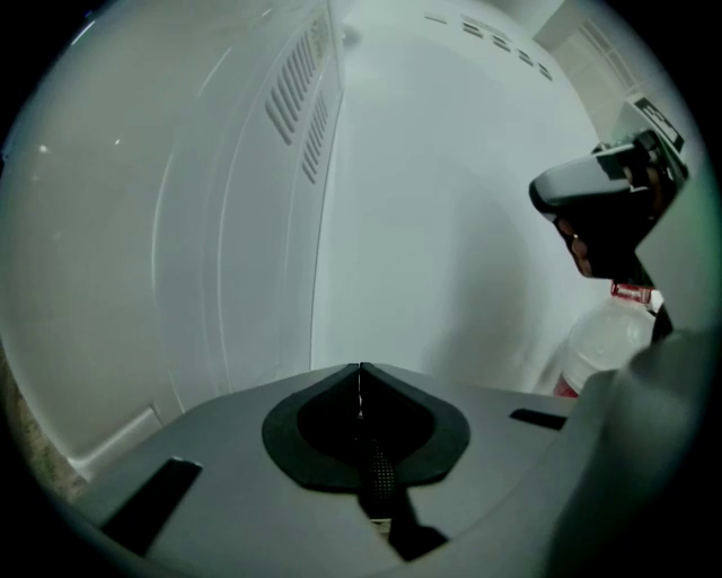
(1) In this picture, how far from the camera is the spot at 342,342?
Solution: Around 0.264 m.
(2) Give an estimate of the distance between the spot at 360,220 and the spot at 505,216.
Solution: Roughly 0.263 m.
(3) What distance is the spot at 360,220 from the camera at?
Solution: Roughly 0.241 m from the viewpoint.
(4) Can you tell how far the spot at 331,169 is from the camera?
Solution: The depth is 0.232 m.
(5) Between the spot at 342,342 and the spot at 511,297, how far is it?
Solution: Somewhere around 0.319 m.
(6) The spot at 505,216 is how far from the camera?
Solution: Around 0.238 m.
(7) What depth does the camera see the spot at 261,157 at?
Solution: It's about 0.086 m away.
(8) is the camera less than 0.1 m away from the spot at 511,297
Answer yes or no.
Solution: No
